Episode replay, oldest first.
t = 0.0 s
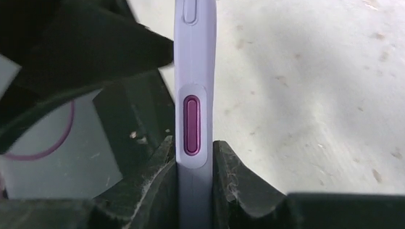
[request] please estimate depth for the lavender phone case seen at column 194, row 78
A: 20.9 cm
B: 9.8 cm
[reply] B: 9.8 cm
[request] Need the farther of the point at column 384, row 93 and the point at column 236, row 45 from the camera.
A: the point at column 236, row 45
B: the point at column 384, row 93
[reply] A: the point at column 236, row 45
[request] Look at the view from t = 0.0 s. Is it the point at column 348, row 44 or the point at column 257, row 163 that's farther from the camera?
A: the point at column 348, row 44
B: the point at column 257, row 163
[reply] B: the point at column 257, row 163
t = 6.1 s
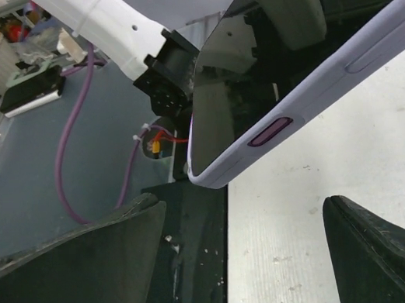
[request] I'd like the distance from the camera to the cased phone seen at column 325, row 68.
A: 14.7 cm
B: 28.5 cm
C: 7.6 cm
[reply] C: 7.6 cm
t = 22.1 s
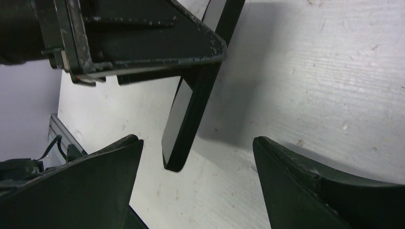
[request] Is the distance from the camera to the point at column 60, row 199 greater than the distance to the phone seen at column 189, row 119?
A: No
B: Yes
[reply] A: No
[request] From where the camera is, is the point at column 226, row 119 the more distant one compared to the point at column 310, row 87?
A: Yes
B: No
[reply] A: Yes
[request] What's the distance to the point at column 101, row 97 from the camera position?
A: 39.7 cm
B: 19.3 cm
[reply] A: 39.7 cm
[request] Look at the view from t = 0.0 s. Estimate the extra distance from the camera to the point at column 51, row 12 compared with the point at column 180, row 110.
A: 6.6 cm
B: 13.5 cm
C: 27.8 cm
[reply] A: 6.6 cm
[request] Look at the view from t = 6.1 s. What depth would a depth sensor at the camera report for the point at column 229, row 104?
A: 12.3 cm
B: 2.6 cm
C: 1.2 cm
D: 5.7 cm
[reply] A: 12.3 cm
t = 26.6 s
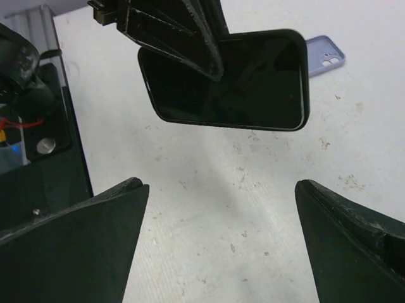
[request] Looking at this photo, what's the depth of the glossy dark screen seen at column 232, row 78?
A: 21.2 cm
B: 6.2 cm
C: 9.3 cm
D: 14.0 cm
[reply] A: 21.2 cm
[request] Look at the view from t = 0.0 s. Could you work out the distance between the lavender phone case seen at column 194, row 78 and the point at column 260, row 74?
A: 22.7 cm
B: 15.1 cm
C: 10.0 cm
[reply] A: 22.7 cm
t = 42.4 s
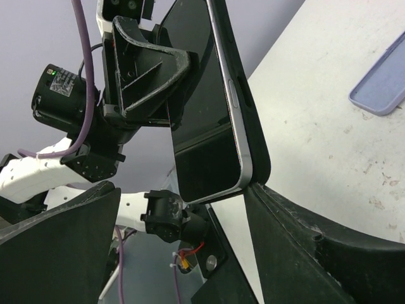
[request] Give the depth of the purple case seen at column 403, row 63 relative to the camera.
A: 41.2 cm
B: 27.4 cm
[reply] A: 41.2 cm
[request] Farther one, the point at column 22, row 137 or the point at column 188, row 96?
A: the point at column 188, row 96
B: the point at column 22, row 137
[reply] B: the point at column 22, row 137
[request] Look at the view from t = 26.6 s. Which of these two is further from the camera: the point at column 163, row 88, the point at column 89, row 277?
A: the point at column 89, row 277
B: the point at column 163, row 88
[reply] B: the point at column 163, row 88
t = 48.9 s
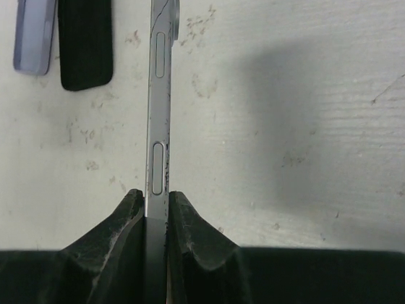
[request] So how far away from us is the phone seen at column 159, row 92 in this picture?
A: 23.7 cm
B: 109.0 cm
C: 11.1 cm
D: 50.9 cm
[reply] C: 11.1 cm
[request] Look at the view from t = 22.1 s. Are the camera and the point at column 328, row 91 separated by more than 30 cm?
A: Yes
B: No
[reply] B: No
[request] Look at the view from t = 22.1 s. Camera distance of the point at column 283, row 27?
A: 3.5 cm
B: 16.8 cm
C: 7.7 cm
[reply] B: 16.8 cm
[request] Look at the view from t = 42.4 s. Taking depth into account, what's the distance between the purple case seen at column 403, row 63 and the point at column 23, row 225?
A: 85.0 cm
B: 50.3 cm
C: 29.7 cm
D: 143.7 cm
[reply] B: 50.3 cm
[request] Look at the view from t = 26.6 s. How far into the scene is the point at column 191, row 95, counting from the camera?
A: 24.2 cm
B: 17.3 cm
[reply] A: 24.2 cm
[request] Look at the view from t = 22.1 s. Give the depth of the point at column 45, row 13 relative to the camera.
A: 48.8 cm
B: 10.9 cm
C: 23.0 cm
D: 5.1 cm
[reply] B: 10.9 cm
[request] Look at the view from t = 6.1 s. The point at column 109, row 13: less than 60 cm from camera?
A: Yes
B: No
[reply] A: Yes
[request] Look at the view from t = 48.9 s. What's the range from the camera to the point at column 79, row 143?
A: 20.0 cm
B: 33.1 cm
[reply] B: 33.1 cm
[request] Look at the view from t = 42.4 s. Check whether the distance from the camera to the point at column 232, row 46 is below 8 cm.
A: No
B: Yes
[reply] A: No
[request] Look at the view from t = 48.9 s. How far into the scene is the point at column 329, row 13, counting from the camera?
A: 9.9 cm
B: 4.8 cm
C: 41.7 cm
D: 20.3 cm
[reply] D: 20.3 cm
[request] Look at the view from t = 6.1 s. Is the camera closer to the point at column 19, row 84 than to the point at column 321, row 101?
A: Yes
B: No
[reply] B: No
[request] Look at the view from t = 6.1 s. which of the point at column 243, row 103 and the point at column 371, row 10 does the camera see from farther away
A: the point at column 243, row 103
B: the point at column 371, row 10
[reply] A: the point at column 243, row 103
